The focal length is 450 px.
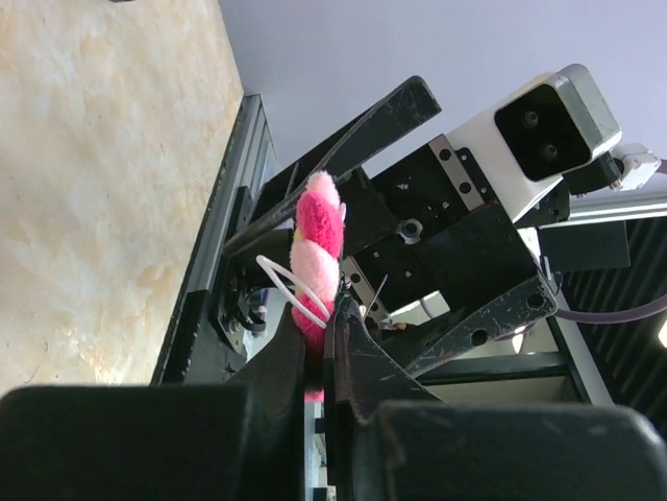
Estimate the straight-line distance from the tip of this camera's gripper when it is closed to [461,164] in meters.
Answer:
0.125

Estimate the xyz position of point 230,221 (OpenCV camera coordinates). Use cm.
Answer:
(-11.1, -3.1, 48.5)

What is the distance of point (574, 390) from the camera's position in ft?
13.366

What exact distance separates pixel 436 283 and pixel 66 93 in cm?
22.5

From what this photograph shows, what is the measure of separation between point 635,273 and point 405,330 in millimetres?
4018

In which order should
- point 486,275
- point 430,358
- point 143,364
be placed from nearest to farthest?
point 430,358, point 486,275, point 143,364

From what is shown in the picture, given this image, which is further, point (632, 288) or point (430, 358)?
point (632, 288)

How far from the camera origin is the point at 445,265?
0.789 feet

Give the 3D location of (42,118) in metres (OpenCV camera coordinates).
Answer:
(-0.145, -0.065, 0.218)

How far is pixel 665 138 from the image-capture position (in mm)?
736

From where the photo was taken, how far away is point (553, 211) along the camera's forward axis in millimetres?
281

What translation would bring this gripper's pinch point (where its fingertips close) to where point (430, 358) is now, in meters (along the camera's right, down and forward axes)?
(0.049, 0.031, 0.063)

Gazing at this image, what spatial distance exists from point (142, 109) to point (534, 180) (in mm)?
266

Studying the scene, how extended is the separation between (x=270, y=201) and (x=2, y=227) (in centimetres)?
12.1

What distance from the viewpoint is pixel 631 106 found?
0.700 meters

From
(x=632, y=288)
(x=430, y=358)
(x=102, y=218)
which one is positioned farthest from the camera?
(x=632, y=288)

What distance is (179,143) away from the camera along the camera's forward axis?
380mm

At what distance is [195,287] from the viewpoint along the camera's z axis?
403 mm

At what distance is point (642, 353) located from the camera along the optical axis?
357.7cm

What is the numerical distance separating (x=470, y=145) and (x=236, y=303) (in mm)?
279

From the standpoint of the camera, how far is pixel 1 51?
19.6 centimetres

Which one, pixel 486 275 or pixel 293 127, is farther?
pixel 293 127

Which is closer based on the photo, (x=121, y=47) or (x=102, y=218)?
(x=102, y=218)

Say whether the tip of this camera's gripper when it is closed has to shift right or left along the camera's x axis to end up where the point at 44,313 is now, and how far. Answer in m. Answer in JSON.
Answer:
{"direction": "left", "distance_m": 0.133}

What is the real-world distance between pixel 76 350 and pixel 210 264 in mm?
196

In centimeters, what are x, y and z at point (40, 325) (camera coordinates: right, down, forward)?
(-13.6, 3.5, 20.4)

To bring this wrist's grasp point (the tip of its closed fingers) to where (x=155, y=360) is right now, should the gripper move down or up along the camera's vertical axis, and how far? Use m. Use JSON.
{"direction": "down", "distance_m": 0.056}
